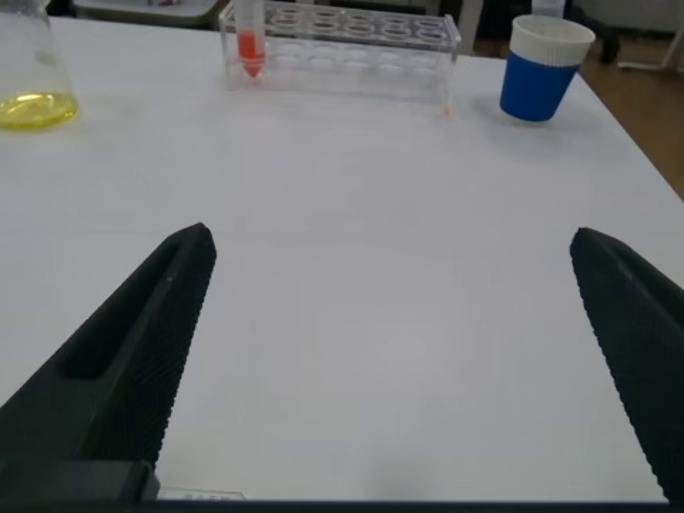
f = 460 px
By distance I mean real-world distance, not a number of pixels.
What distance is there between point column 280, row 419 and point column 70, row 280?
16.6 cm
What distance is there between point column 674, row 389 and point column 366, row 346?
18.6 cm
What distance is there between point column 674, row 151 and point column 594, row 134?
196.5 cm
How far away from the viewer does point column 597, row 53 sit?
285.7 cm
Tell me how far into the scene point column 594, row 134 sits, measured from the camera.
48.3 cm
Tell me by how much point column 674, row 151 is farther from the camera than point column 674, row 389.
189.8 cm
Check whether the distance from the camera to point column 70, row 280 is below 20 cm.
No
